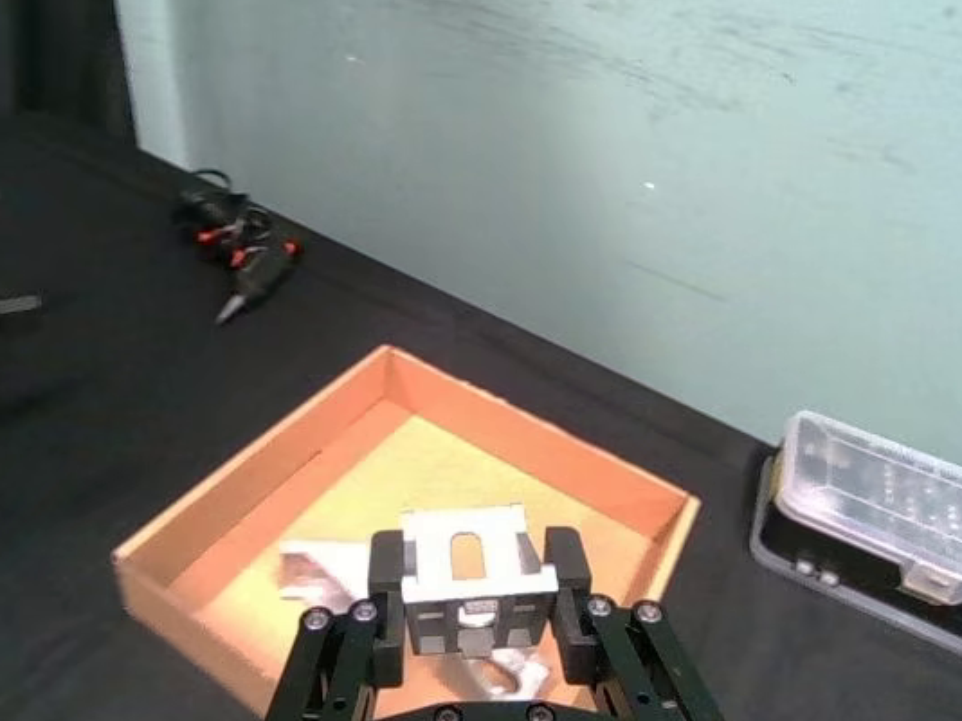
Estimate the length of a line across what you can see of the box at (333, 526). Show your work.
Real span: about 24.8 cm
Edge pixels: (120, 589), (599, 449)
Span in the image = sqrt((599 - 120)^2 + (589 - 449)^2) = 499 px
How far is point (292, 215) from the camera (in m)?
1.06
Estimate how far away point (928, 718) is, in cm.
32.8
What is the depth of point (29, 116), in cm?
76.3
